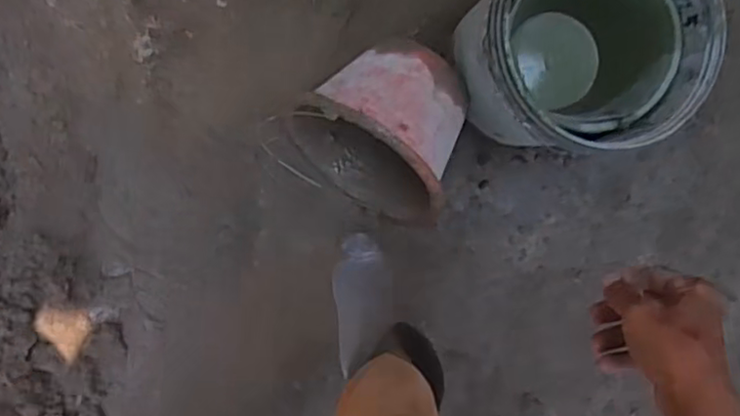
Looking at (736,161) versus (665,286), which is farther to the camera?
(736,161)

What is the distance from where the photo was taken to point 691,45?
91.1 centimetres

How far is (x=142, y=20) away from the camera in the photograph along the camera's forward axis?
40.88 inches

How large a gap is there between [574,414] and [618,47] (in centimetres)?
68.5

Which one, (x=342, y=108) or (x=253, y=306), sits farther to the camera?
(x=253, y=306)

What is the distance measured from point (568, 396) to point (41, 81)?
1.052 meters

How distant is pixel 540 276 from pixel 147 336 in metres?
0.689

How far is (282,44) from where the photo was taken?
1097mm

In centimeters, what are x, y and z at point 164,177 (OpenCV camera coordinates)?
(-34.2, -5.1, 110.3)

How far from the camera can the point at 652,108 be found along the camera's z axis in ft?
2.991

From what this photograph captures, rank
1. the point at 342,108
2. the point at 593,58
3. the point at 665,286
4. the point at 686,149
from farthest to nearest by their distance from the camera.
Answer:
the point at 686,149 > the point at 593,58 > the point at 342,108 > the point at 665,286

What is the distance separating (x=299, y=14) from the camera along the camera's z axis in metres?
1.095

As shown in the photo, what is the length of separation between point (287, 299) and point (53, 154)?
444mm

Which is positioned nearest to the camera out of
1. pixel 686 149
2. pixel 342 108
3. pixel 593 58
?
pixel 342 108

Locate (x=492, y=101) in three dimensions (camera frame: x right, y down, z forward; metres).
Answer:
(0.175, -0.153, 0.946)

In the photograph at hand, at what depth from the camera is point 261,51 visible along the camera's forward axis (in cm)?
109.7

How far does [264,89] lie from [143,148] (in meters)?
0.222

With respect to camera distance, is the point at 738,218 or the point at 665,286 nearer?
the point at 665,286

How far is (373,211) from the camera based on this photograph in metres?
1.136

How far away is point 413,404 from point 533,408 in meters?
0.626

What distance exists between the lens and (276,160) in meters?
1.125

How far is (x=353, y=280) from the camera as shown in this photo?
1.102m

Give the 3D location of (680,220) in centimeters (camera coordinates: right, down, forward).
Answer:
(59.2, 2.3, 126.0)
